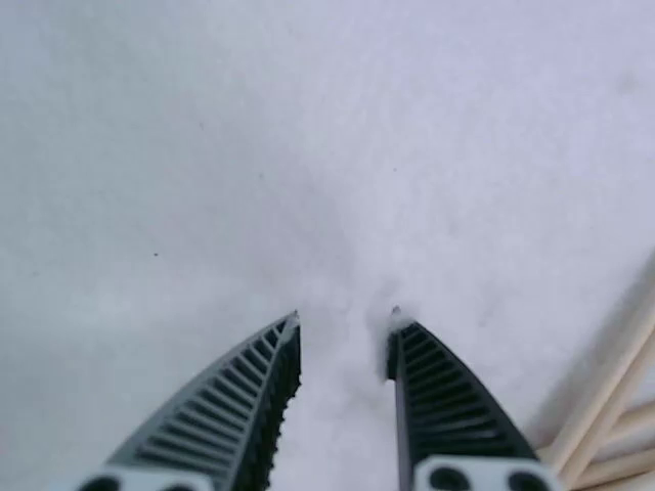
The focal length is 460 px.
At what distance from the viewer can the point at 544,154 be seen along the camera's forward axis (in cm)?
14.0

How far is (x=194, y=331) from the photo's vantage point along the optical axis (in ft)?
0.468

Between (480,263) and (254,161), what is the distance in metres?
0.076

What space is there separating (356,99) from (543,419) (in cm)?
11.7

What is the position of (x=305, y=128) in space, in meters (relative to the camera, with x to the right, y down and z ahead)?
(-0.007, -0.035, 0.137)

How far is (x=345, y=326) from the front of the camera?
0.144 m

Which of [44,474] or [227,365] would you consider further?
[44,474]

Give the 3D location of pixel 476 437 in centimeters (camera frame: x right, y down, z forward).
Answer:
(2.8, 3.6, 8.9)

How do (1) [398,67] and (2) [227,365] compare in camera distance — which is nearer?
(2) [227,365]

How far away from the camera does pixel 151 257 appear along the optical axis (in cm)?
14.0

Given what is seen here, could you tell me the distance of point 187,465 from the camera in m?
0.080

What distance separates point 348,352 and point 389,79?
0.084 metres

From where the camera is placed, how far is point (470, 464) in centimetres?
7.7

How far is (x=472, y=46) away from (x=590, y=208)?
0.061 meters

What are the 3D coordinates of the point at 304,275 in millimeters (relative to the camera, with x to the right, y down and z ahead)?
(-7, 9, 142)

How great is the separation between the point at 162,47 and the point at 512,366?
0.143 metres

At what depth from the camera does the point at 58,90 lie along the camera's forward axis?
134 millimetres

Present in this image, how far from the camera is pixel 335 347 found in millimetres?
145

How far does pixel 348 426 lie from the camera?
0.147m

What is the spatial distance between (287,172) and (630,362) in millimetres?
121
